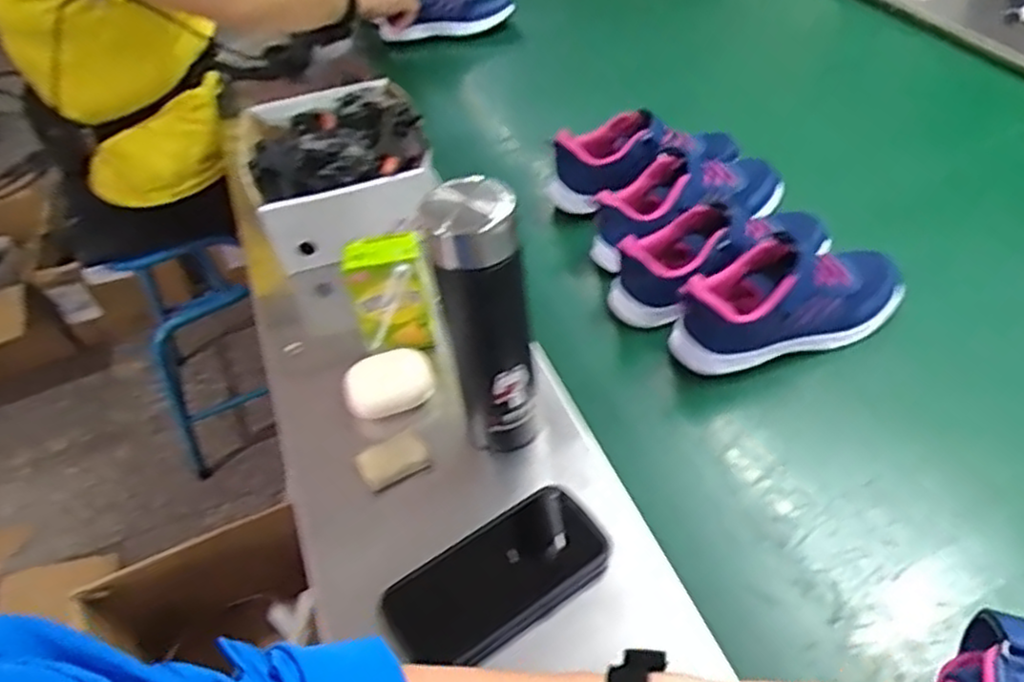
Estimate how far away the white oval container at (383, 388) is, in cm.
65.3
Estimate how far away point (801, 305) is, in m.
0.62
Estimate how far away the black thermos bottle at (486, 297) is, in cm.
54.0
